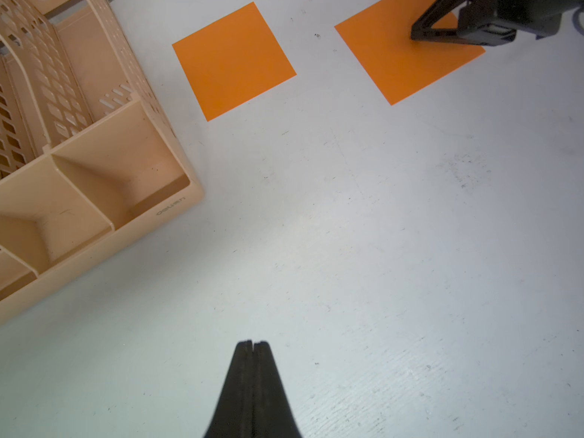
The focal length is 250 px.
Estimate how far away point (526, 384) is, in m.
0.216
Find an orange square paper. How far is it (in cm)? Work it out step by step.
Pixel: (231, 56)
Endpoints: (189, 83), (274, 38)
Span in pixels = √((274 − 189)² + (83 − 38)²) = 96 px
Real span ≈ 11.8 cm
Depth = focal length × real span ÷ span in pixels = 250 × 11.8 ÷ 96 = 30.7 cm
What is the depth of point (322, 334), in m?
0.239
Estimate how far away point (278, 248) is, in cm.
25.9
